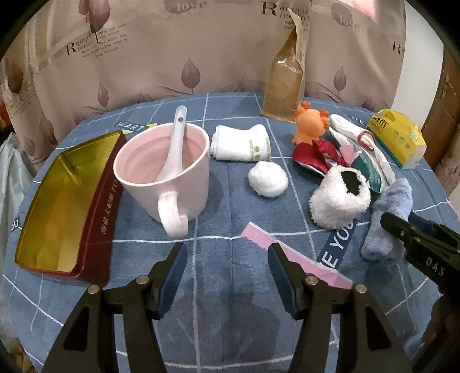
For an observer way out past the white spoon at (173, 165) and the pink mug at (174, 201), facing the camera, which would be the background object, the pink mug at (174, 201) or the white spoon at (173, 165)?
=> the pink mug
To push the white spoon at (173, 165) away from the white sock ball at (267, 178), which side of the white spoon at (173, 165) does my hand go on, left or right, from the camera's view?
=> right
Is it false or true that the white sock ball at (267, 178) lies on the side of the white spoon at (173, 165) opposite the left?
=> true
